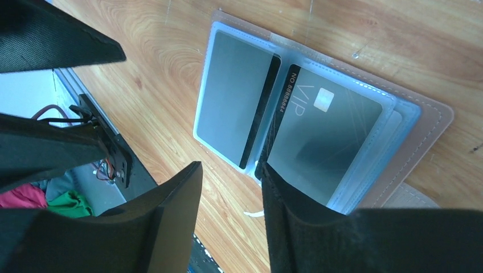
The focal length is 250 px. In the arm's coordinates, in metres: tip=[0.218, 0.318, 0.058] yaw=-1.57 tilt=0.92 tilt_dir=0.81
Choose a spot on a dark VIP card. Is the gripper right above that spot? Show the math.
Dark VIP card: at (326, 116)
Spot straight below the gripper: (261, 154)
Gap right in the image: about 0.044 m
Gap up in the image: about 0.033 m
Image right, in the arm's axes = (cos(yaw), sin(yaw)) = (cos(-1.57), sin(-1.57)) = (0.001, -1.000)
Image up, in the arm's axes = (-sin(yaw), cos(yaw)) = (1.000, 0.001)
Move = gap right * image right + gap up * image up = 0.044 * (0.001, -1.000) + 0.033 * (1.000, 0.001) = (0.033, -0.044) m
New position = tip + move = (0.218, 0.318) + (0.033, -0.044) = (0.251, 0.274) m
Length of the move = sqrt(0.033^2 + (-0.044)^2) = 0.055 m
Lined up (within 0.02 m)? 0.055 >= 0.02, so no
